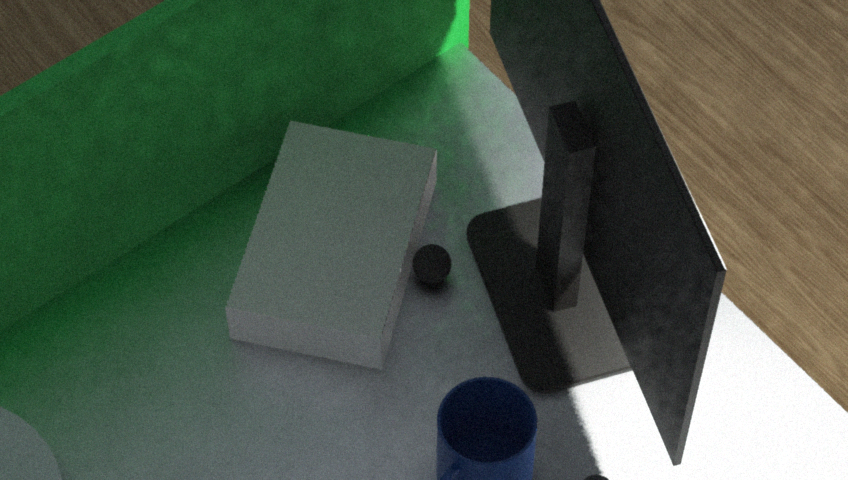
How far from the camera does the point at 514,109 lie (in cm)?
212.6

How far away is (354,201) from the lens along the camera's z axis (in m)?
1.987

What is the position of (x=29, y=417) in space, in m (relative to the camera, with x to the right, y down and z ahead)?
(-0.385, 0.173, 1.919)

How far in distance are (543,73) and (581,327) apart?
265mm

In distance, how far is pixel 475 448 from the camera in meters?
1.894

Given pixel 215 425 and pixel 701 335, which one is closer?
pixel 701 335

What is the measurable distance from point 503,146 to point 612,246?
34.0 cm

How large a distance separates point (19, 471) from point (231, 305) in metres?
0.257

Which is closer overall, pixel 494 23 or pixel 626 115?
pixel 626 115

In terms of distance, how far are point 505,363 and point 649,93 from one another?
108.8 centimetres

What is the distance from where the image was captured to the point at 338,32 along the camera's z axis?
2.005m

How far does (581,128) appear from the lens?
5.782 feet

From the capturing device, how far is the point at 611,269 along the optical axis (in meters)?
1.812

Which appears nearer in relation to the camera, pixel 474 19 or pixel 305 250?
pixel 305 250

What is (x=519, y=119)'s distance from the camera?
2118mm

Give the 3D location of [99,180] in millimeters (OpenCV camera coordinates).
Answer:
(-315, -58, 1908)

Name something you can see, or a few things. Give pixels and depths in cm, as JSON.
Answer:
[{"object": "monitor", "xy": [600, 217], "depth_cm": 180.3}, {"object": "box", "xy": [333, 245], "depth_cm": 195.7}]

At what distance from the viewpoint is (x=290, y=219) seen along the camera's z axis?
197.5cm
